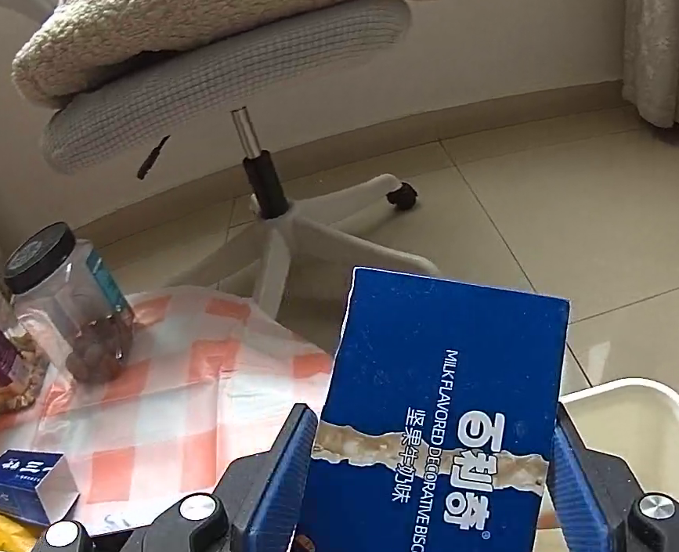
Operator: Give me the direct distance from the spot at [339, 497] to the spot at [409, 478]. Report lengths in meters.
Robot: 0.016 meters
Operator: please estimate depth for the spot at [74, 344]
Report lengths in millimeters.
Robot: 468 millimeters
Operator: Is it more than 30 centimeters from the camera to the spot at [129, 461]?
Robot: Yes
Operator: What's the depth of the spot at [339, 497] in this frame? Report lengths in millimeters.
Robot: 98 millimeters
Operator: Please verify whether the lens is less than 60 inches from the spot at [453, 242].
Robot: Yes
